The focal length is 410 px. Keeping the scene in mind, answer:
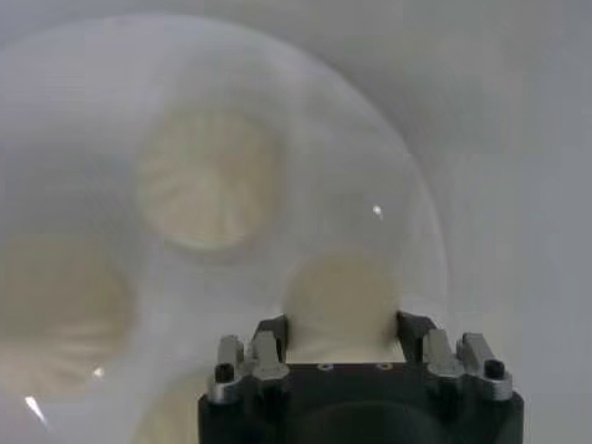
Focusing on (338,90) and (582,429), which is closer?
(338,90)

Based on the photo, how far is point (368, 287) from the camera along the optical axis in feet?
0.758

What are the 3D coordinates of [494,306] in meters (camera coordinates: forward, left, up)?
(0.304, -0.153, -0.065)

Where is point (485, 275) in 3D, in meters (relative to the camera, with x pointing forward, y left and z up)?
(0.302, -0.145, -0.041)

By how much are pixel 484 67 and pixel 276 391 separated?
28.2 centimetres

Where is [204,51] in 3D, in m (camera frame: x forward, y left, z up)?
(0.230, 0.050, 0.093)

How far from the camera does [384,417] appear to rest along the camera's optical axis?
0.125 metres

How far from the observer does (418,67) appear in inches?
11.40

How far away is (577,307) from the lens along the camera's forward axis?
1.069 feet

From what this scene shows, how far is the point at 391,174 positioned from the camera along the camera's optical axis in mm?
258

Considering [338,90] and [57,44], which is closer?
[57,44]

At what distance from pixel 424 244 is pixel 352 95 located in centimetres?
10.6

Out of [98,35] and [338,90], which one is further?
[338,90]

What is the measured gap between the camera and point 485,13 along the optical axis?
0.303 meters

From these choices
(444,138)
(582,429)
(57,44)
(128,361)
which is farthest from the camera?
(582,429)

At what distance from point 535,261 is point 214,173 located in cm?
25.7

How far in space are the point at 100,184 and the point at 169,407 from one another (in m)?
0.134

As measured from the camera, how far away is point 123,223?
0.239m

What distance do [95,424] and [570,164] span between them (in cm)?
38.6

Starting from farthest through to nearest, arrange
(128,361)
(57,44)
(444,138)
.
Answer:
1. (444,138)
2. (128,361)
3. (57,44)

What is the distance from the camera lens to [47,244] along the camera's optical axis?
230mm

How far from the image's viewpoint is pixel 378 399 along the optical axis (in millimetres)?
139

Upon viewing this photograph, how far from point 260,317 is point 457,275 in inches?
5.82
